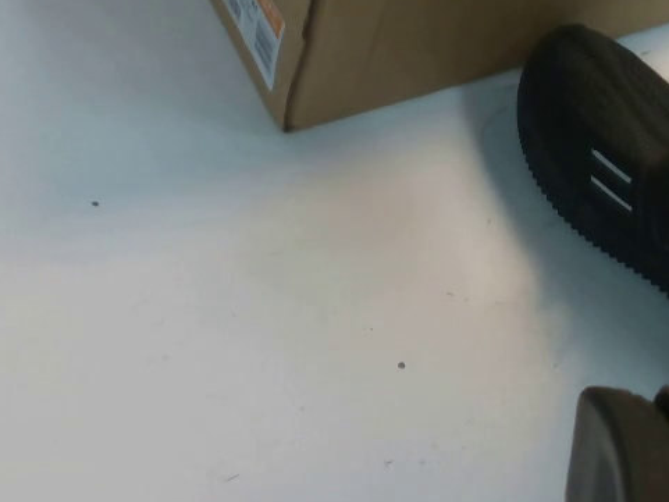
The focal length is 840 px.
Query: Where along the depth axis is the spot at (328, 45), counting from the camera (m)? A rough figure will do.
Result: Somewhere near 0.38 metres.
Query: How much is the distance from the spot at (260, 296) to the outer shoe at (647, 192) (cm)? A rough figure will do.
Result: It's about 19 centimetres.
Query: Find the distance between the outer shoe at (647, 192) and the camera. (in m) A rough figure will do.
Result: Somewhere near 0.40 metres.
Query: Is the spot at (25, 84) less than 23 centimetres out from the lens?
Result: no
